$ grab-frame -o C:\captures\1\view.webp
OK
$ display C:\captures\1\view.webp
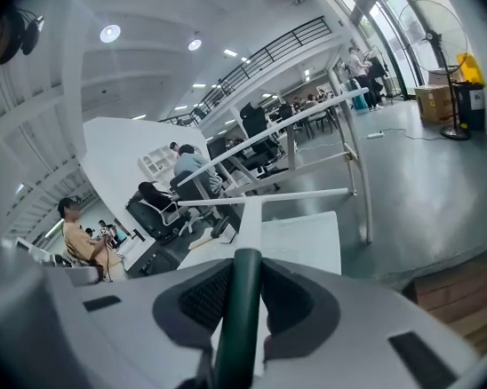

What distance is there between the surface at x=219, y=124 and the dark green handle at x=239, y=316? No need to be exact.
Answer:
6.8 m
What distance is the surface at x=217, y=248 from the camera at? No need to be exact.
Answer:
0.5 m
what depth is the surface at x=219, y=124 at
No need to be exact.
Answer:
5.8 m
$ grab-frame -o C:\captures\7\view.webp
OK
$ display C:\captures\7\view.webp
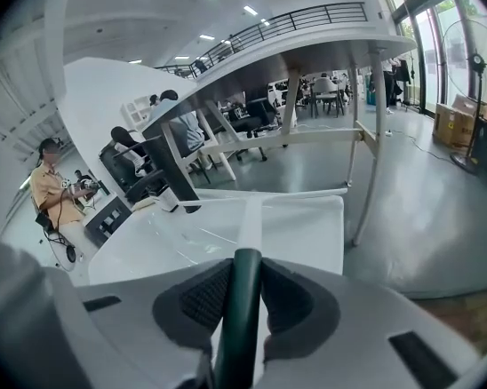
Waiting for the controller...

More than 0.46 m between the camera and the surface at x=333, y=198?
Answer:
no
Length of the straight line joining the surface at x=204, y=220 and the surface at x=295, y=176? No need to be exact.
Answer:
0.9 m
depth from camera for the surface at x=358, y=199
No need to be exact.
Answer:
0.7 m
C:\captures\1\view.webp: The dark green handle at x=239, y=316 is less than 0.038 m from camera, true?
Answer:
no
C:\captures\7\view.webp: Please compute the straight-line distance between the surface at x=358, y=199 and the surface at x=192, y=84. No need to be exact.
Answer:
5.2 m
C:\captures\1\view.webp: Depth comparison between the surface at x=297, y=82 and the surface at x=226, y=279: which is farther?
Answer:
the surface at x=297, y=82
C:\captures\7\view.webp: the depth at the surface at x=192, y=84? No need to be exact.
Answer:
3.5 m
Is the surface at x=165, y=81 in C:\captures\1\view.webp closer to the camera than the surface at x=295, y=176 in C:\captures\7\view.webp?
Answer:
no
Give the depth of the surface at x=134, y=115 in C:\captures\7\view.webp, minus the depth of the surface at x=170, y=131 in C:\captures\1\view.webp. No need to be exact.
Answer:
-1.4 m
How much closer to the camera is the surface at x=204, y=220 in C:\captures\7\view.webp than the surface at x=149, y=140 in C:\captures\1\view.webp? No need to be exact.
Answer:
2.9 m
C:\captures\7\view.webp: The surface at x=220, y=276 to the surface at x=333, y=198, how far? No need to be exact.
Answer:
0.2 m
